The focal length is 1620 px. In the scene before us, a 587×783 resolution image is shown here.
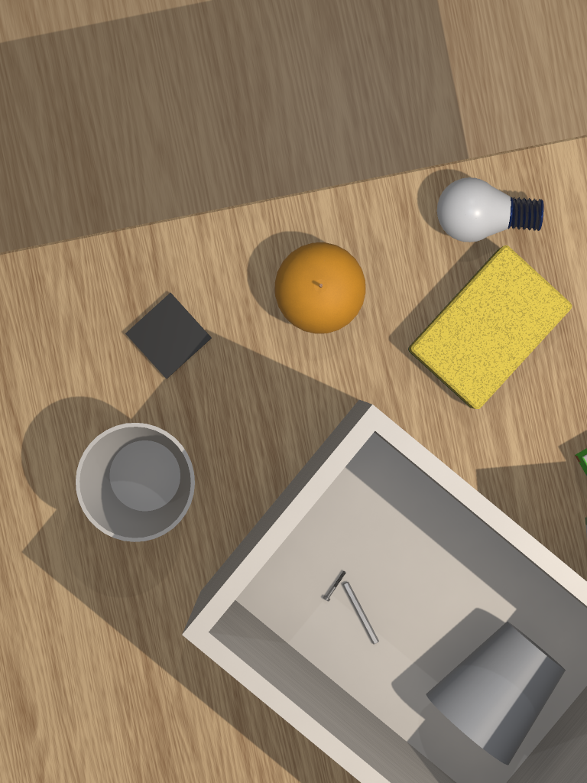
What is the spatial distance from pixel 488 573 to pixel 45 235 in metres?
1.082

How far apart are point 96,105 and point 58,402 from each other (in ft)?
3.208

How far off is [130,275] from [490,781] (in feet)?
1.636

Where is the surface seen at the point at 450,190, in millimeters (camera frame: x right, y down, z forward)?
(122, -156, 1260)

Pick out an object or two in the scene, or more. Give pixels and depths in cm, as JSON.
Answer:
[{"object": "tile", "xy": [168, 336], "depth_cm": 129.4}, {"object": "sponge", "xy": [490, 327], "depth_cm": 126.4}]

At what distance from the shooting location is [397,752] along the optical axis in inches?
47.95

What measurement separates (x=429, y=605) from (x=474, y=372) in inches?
7.57

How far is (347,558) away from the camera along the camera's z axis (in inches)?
51.14

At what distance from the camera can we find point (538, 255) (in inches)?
51.17

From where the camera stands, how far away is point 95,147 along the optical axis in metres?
2.192

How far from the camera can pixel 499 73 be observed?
2.191 m

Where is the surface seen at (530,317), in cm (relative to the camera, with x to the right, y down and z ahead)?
(18.5, -5.8, 126.4)

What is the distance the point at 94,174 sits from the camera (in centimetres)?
219.3

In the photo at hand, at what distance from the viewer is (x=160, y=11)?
219.0cm

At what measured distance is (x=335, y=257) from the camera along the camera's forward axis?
124.2 cm
